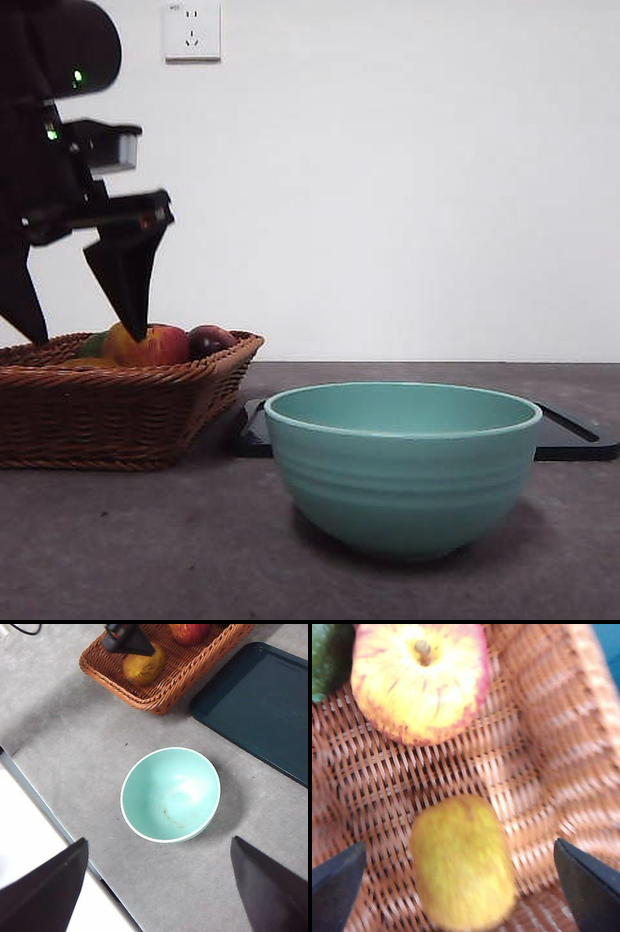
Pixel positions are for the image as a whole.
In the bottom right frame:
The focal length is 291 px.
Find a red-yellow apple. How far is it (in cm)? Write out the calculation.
Pixel: (419, 678)
Edges: (351, 685), (486, 685)
Apparent span = 486 − 351 = 135 px
Actual span ≈ 6.3 cm
Depth = focal length × actual span / apparent span = 291 × 6.3 / 135 = 13.6 cm
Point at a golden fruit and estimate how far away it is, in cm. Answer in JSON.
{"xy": [462, 862], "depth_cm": 13.7}
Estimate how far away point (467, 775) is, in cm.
19.5
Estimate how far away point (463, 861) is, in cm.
13.7
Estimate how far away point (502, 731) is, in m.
0.199
